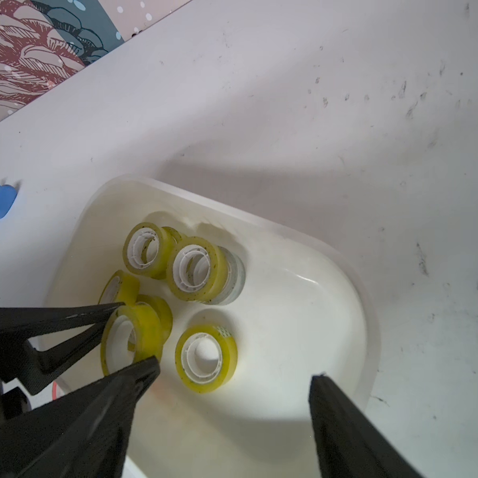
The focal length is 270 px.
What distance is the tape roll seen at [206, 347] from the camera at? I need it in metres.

0.233 metres.

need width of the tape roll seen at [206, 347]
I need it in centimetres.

5.2 centimetres.

